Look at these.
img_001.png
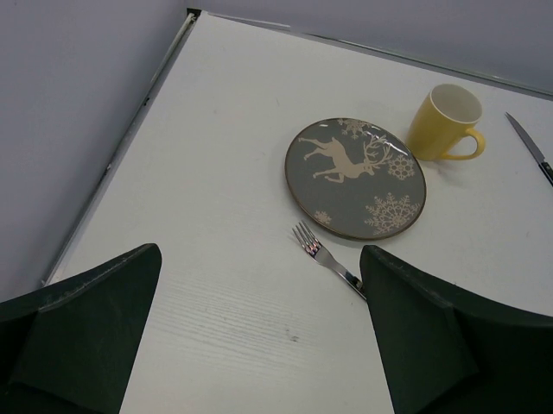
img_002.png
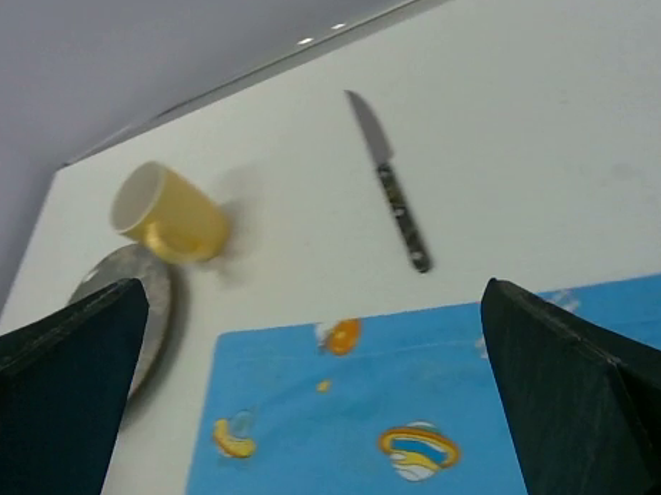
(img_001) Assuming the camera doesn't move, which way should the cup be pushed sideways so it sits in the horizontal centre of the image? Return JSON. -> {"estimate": "left"}
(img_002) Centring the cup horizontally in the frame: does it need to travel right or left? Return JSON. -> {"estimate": "right"}
